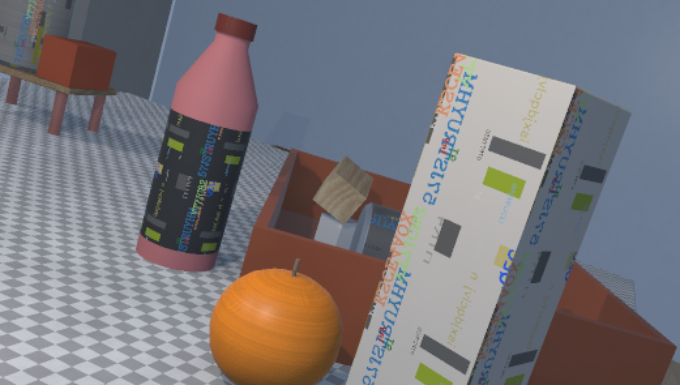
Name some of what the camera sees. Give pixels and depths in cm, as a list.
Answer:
- bottle [201,153]: 53.1 cm
- block [76,63]: 86.1 cm
- jar [29,15]: 86.3 cm

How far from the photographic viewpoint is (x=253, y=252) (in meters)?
0.449

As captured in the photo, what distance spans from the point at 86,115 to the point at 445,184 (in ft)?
2.828

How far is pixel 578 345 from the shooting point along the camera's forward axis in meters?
0.463

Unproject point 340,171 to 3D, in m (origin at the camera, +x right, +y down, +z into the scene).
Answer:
(0.000, -0.021, 0.718)

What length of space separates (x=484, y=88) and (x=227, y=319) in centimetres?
17.8

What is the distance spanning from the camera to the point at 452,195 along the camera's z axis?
12.78 inches

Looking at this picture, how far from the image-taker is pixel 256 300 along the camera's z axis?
369 mm

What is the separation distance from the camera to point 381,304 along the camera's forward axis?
13.71 inches

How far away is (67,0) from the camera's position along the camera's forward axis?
2.905ft

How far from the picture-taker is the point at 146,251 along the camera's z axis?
550 mm

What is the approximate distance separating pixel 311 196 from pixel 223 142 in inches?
12.41

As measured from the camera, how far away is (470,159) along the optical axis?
12.57 inches

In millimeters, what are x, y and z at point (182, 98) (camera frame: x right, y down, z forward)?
(-116, -69, 531)

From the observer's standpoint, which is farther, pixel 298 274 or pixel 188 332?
pixel 188 332

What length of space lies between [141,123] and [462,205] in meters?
0.915
